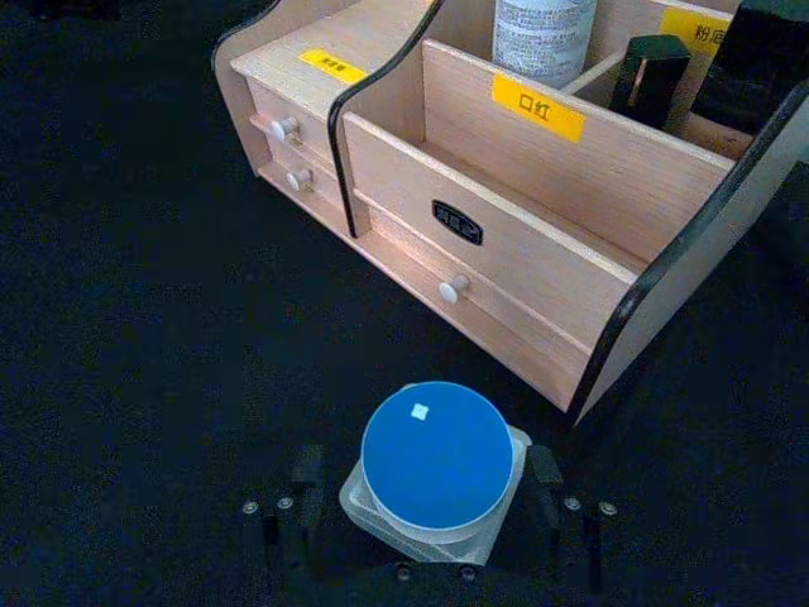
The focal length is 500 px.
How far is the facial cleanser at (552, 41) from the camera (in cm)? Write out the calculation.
Real span ≈ 4.3 cm
Edge pixels: (494, 37), (588, 45)
Apparent span = √((588 − 494)² + (45 − 37)²) = 94 px
Depth = focal length × real span / apparent span = 500 × 4.3 / 94 = 22.9 cm
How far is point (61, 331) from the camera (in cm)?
29.1
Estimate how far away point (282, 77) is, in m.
0.284
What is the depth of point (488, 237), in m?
0.213
